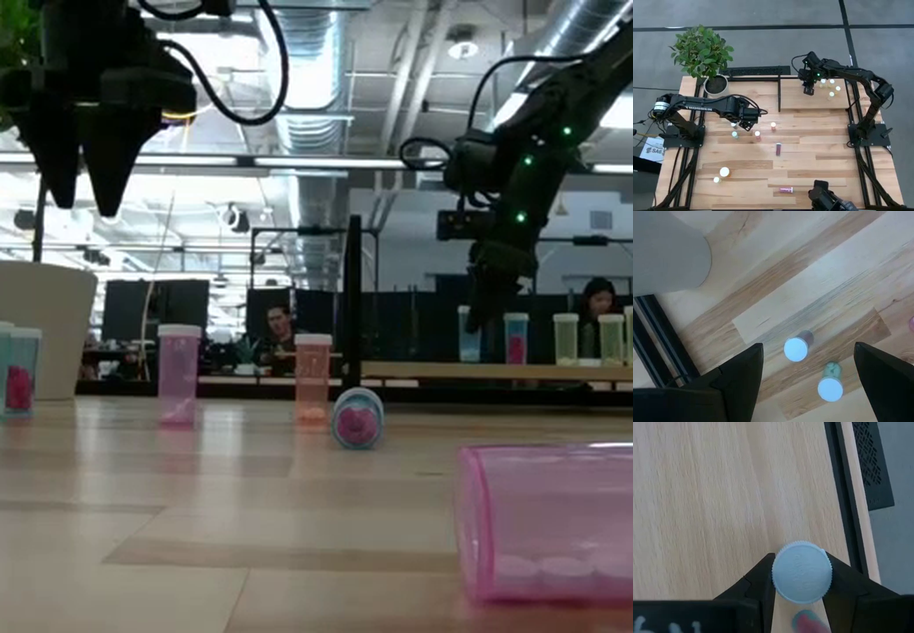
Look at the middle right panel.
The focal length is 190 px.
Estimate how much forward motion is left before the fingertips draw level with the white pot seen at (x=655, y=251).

108 millimeters

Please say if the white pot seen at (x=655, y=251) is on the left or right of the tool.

Left

